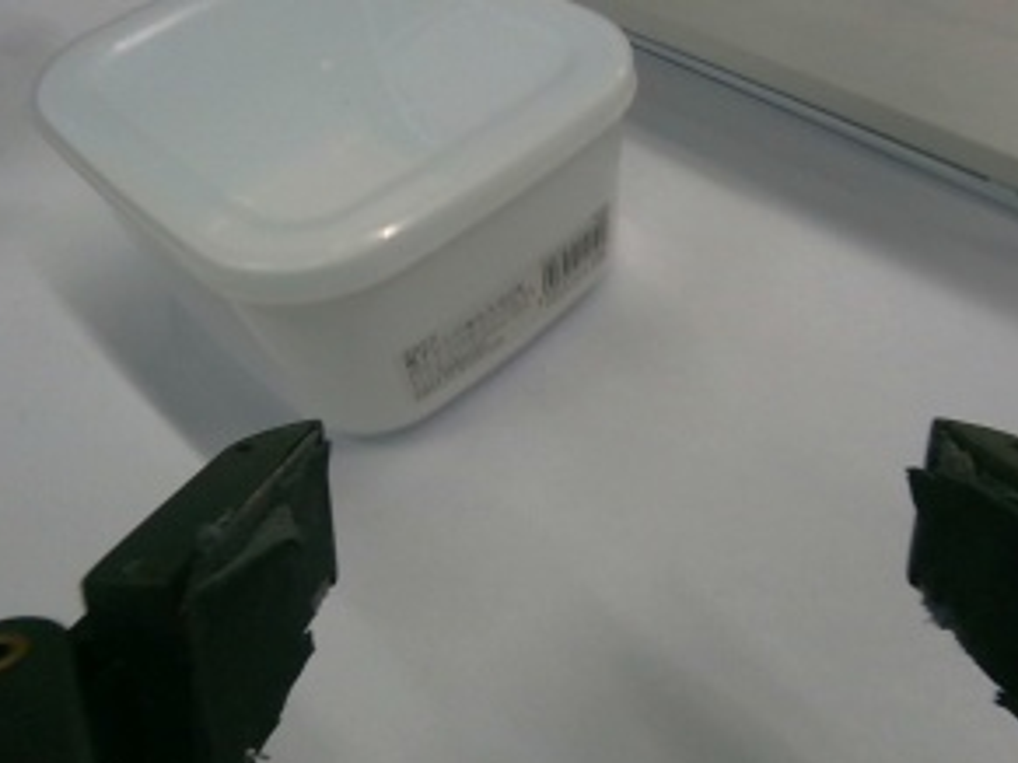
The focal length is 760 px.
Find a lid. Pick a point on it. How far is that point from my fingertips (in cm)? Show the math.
Where the fingertips would meet: pixel (618, 463), depth ≈ 11.2 cm
Lid: pixel (190, 103), depth ≈ 18.1 cm
Forward = object depth − fingertip depth = 18.1 − 11.2 = 6.9 cm
Right of the fingertips ≈ -9.7 cm
Down from the fingertips ≈ -8.2 cm
Straight-line distance = √(forward² + right² + down²) = √(6.9² + (-9.7)² + (-8.2)²) = 14.5 cm
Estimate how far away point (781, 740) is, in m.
0.148
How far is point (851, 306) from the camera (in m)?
0.211
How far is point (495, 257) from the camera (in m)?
0.169
